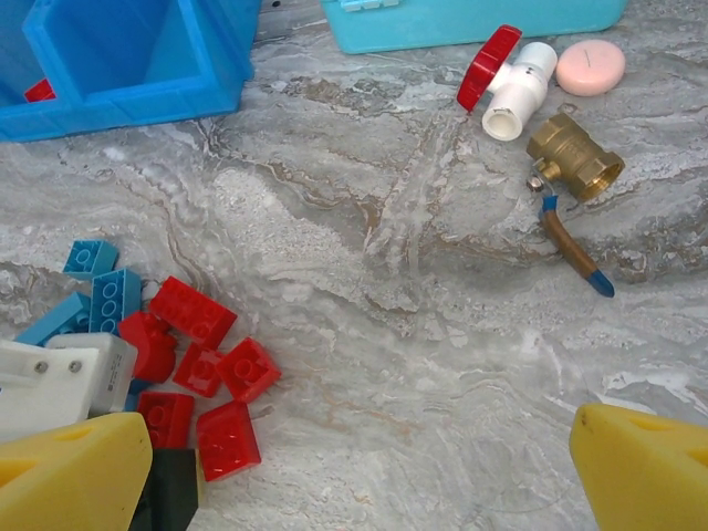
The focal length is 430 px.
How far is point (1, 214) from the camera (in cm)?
45.1
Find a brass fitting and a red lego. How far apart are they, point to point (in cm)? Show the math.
Brass fitting: at (566, 155), depth ≈ 29.2 cm
Red lego: at (229, 453), depth ≈ 27.7 cm
Gap in the image plane ≈ 29.9 cm
Depth gap = 29.2 − 27.7 = 1.5 cm
Distance = √(gap in the image plane² + depth gap²) = √(29.9² + 1.5²) = 29.9 cm
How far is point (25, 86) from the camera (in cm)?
50.0
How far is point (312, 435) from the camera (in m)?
0.29
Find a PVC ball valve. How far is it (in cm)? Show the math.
Position in the image: (517, 85)
Opposite edges: (473, 60), (540, 105)
Span in pixels = √((540 − 473)² + (105 − 60)²) = 81 px
True span ≈ 6.1 cm
Depth = focal length × true span ÷ span in pixels = 430 × 6.1 ÷ 81 = 32.4 cm
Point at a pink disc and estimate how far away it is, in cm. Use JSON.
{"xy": [591, 66], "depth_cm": 33.0}
